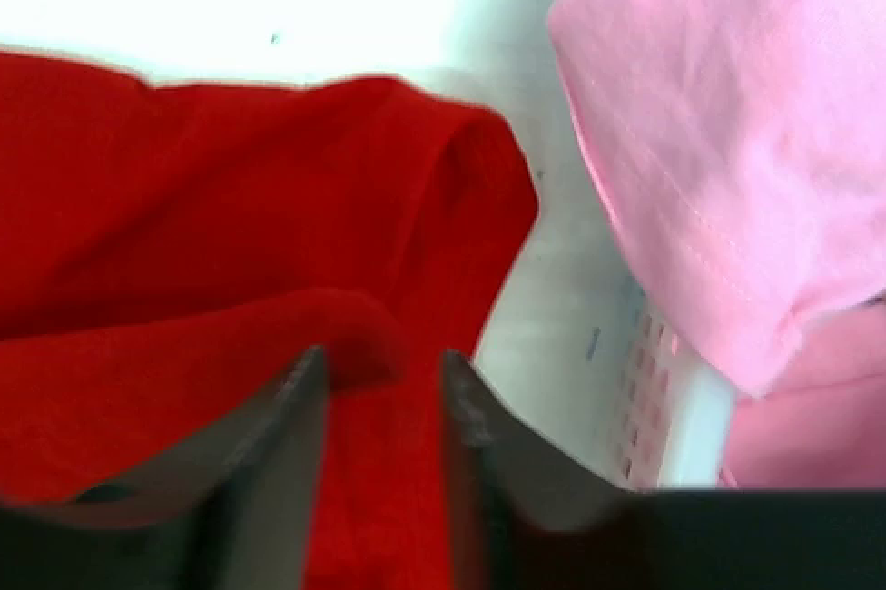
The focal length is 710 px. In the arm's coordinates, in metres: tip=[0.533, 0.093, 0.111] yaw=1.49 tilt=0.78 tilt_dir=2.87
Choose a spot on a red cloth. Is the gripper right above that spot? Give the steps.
Red cloth: at (80, 256)
Spot straight below the gripper: (346, 306)
Gap right in the picture ≈ -0.080 m
Gap up in the picture ≈ 0.017 m
Picture right, in the arm's axes = (cos(yaw), sin(yaw)) = (cos(1.49), sin(1.49)) = (0.081, 0.997)
Picture up, in the arm's axes = (-sin(yaw), cos(yaw)) = (-0.997, 0.081)
Move = gap right × picture right + gap up × picture up = -0.080 × (0.081, 0.997) + 0.017 × (-0.997, 0.081) = (-0.023, -0.078) m
Goal = tip + move = (0.533, 0.093) + (-0.023, -0.078) = (0.510, 0.015) m
Distance to move = √((-0.023)² + (-0.078)²) = 0.081 m
Lined up (within 0.02 m)? 0.081 ≥ 0.02, so no
